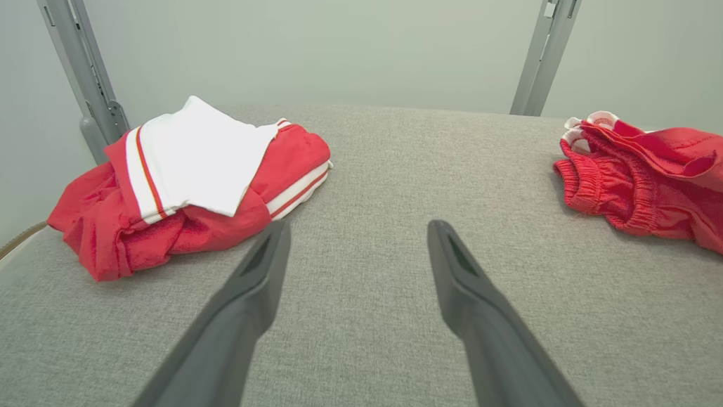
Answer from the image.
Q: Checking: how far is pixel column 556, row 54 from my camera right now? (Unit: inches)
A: approximately 29.2 in
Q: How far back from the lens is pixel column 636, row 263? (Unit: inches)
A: approximately 10.1 in
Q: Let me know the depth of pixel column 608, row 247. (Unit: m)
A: approximately 0.267 m
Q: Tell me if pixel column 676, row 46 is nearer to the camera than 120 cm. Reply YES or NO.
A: YES
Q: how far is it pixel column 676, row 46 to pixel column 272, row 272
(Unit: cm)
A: approximately 99.3 cm
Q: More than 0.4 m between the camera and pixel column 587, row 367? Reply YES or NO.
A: NO
